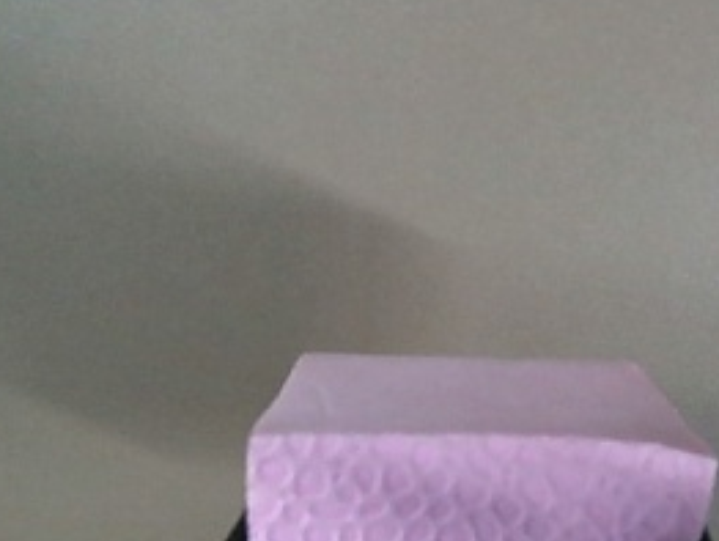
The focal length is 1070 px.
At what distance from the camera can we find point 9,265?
11.22 inches

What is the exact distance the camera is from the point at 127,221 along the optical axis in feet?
0.92

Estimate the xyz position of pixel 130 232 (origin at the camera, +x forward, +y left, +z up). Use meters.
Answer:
(0.281, 0.056, 0.010)

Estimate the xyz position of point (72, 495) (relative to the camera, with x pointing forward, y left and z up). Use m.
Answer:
(0.293, 0.071, -0.057)

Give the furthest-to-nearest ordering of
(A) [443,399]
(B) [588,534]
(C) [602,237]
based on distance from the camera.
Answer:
(C) [602,237] > (A) [443,399] > (B) [588,534]

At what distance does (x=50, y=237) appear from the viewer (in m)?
0.28

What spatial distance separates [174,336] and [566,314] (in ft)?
0.33

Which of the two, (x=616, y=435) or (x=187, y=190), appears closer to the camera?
(x=616, y=435)

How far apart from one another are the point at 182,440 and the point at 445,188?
0.09 meters

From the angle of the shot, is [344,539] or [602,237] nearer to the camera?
[344,539]

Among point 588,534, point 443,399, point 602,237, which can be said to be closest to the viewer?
point 588,534

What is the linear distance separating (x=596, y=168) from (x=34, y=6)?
0.479ft

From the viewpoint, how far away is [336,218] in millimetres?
277

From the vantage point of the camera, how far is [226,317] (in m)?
0.28

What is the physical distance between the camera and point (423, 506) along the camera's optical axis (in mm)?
128

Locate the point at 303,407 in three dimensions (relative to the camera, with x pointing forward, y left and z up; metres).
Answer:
(0.145, 0.007, -0.018)

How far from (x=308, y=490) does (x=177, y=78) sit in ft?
0.55

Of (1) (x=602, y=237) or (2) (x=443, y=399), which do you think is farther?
(1) (x=602, y=237)

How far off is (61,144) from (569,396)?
0.561ft

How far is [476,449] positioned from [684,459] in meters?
0.03

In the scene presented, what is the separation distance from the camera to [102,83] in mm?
276

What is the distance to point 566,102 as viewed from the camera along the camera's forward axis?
10.53 inches

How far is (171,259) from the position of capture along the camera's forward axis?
0.28 metres
